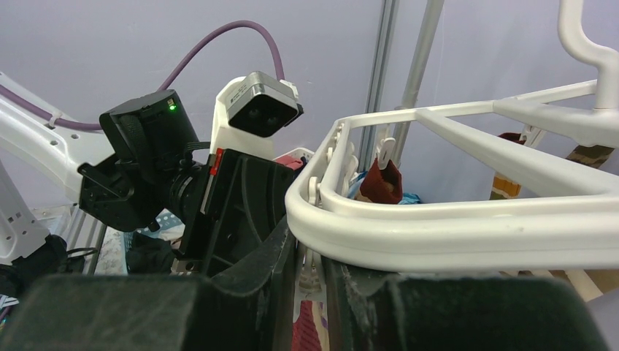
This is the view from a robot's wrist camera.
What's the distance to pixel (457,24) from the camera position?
0.607 metres
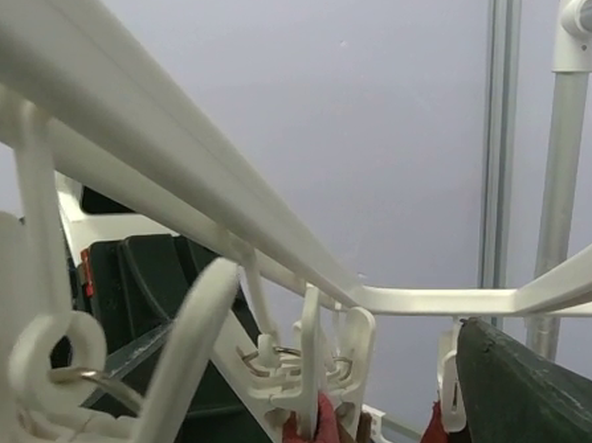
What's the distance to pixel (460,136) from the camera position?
0.780 metres
